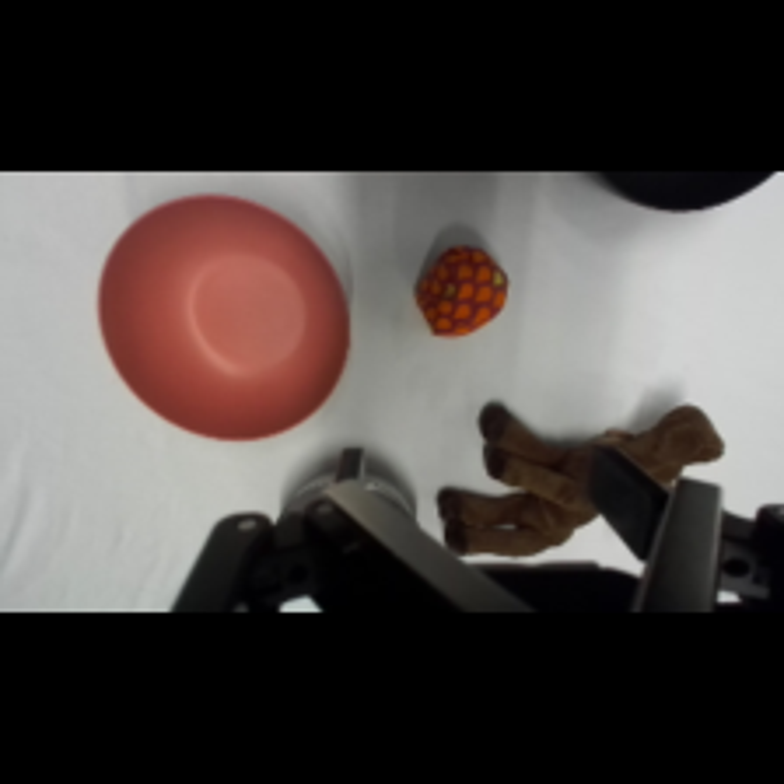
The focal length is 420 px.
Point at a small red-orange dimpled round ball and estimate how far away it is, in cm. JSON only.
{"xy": [463, 292], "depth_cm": 30.9}
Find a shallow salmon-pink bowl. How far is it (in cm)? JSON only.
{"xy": [222, 316], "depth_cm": 35.3}
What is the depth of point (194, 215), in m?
0.290
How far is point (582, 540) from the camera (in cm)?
44.3
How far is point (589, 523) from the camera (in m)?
0.437
